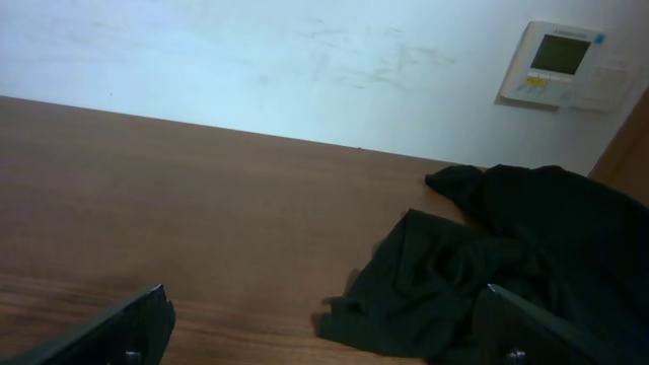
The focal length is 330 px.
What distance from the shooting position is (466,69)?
0.56 meters

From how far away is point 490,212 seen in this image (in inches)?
17.24

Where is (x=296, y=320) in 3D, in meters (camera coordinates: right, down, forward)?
(-0.021, 0.120, 0.282)

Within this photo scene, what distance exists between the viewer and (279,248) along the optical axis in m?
0.36

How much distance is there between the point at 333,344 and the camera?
0.881 feet

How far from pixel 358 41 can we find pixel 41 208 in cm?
48.5

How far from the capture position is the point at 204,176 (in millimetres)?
457

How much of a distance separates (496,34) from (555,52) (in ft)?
0.34

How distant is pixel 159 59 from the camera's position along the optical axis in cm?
55.2

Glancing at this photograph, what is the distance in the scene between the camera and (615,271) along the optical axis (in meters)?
0.36

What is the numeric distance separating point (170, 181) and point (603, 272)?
0.53 meters

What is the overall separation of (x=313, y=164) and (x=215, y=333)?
1.081ft

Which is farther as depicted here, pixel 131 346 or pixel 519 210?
pixel 519 210

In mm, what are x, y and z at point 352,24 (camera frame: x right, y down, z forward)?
(50, -252, 529)

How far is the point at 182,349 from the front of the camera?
9.63 inches

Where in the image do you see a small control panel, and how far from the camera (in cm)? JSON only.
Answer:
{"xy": [560, 63], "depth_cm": 54.8}

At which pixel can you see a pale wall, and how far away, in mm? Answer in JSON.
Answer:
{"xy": [255, 61], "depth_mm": 556}

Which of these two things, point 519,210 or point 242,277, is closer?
point 242,277

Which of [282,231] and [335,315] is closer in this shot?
[335,315]
